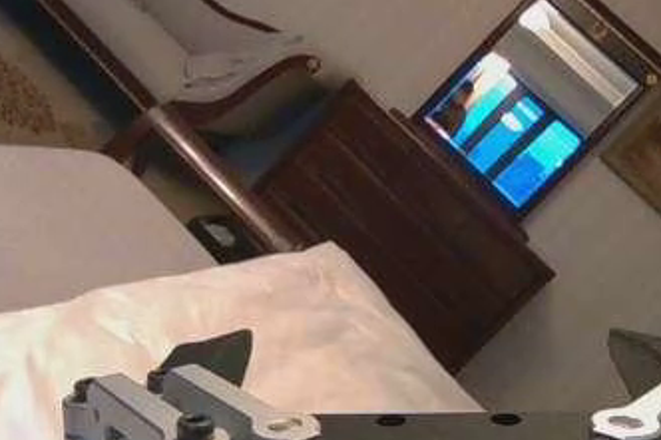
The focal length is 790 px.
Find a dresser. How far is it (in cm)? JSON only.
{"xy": [367, 184], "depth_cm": 321.3}
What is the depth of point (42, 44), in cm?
348.0
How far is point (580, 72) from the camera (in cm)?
355.9
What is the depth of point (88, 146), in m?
2.97
